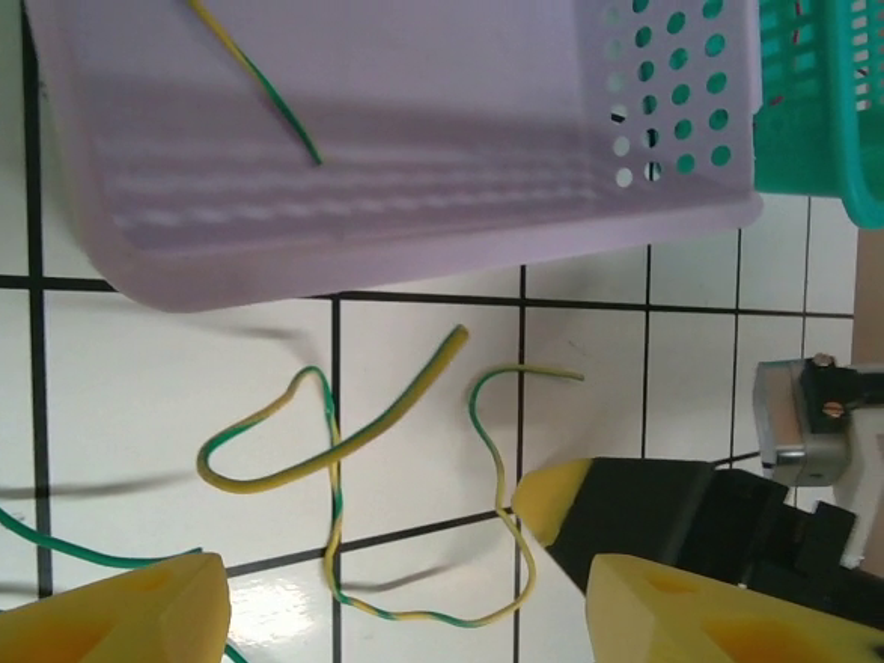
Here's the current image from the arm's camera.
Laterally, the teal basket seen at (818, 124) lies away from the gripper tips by 6.6 in right.
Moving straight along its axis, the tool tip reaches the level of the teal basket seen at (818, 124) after 7.5 in.
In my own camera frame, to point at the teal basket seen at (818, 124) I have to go up.
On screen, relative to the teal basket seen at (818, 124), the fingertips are lower.
